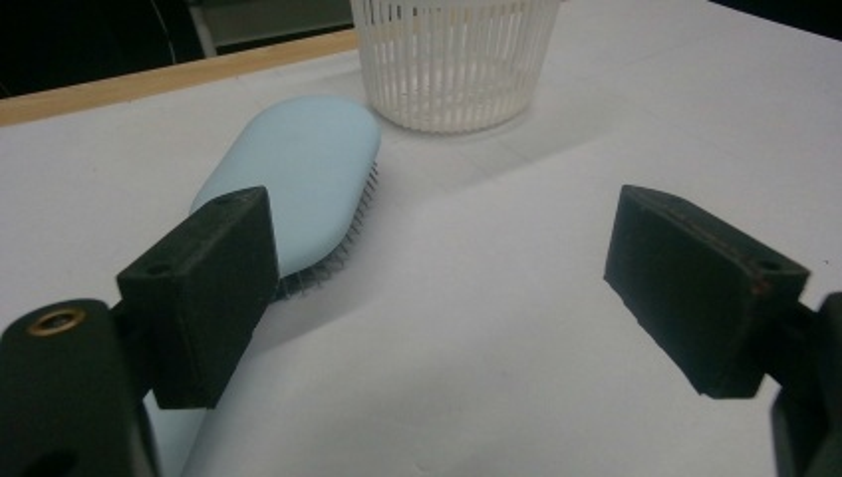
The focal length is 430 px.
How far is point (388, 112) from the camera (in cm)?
28.9
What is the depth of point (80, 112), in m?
0.302
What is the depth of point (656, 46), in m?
0.412
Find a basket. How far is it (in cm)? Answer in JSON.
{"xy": [451, 52], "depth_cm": 24.9}
